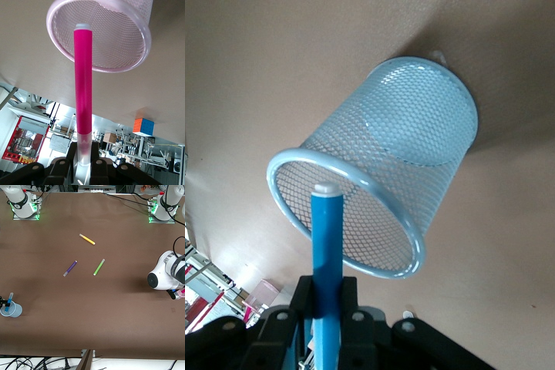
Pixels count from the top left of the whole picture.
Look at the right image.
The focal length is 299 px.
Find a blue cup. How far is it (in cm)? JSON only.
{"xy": [409, 146], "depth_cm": 13.3}
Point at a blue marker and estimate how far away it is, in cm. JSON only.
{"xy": [327, 247], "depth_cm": 13.5}
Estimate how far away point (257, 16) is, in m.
0.211
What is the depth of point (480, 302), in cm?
32.6
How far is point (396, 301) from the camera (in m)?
0.472
